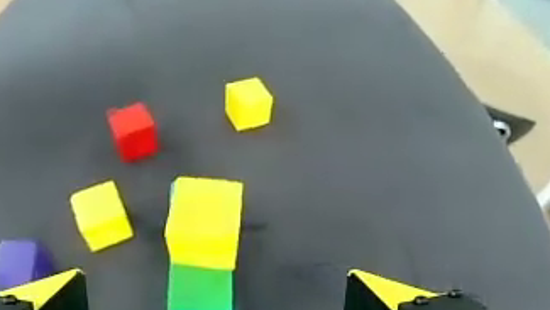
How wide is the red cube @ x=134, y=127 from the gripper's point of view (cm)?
3.4 centimetres
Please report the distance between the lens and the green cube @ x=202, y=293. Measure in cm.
15.5 centimetres
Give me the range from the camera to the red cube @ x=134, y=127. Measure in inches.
10.5 inches
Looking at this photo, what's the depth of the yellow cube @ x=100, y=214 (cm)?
21.5 centimetres
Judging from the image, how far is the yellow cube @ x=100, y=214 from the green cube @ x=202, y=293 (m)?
0.095 metres
